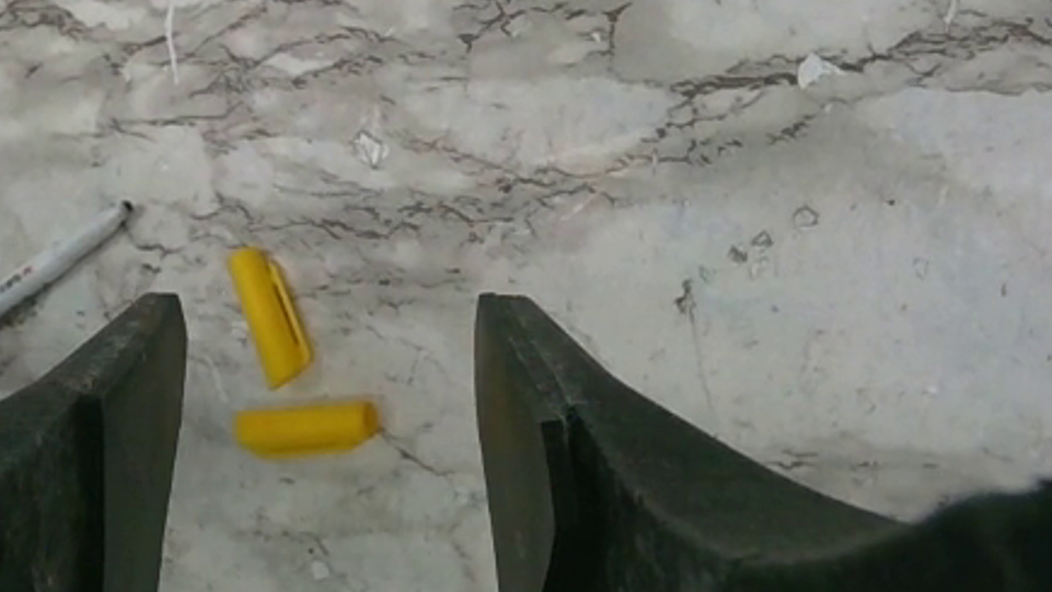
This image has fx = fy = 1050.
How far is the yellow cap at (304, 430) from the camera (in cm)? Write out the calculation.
Actual size ≈ 4.3 cm
Edge pixels: (236, 437), (378, 423)
Size in pixels = sqrt((378 - 236)^2 + (437 - 423)^2) = 143 px
Distance from the camera = focal length * actual size / size in pixels = 1050 * 4.3 / 143 = 31.6 cm
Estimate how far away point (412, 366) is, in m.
0.299
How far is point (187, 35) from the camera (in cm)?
33.8
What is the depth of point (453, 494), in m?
0.292
